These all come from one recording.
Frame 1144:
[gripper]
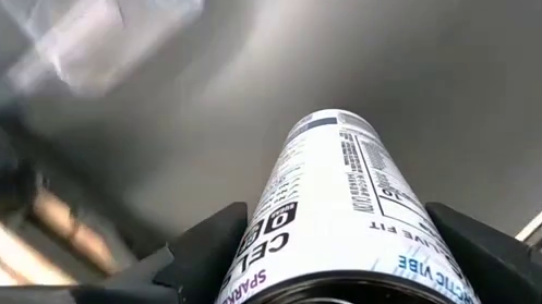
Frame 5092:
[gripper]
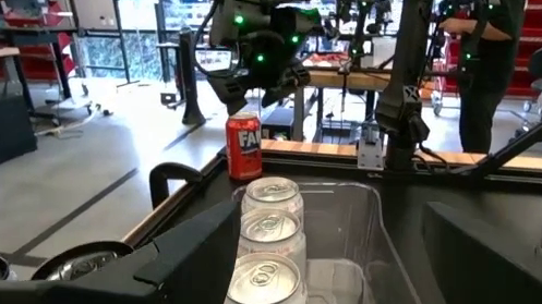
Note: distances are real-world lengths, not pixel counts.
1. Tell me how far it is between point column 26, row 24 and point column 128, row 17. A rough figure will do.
1220 millimeters
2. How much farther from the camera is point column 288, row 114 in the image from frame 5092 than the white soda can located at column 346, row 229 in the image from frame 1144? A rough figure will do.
2428 millimeters
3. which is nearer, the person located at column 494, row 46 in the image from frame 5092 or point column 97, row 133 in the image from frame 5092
The person located at column 494, row 46 in the image from frame 5092
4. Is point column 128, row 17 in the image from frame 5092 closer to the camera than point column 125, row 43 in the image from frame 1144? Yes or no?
No
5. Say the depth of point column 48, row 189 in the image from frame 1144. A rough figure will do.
311 millimeters
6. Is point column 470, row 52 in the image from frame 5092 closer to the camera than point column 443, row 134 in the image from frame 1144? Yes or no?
No
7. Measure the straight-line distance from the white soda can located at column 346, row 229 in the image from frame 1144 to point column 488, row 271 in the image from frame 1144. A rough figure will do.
29 millimeters
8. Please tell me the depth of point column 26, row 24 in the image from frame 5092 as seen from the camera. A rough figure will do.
3644 millimeters
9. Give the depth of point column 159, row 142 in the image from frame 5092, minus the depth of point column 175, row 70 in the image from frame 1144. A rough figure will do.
3068 millimeters
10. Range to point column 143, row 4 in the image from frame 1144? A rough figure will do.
282 millimeters
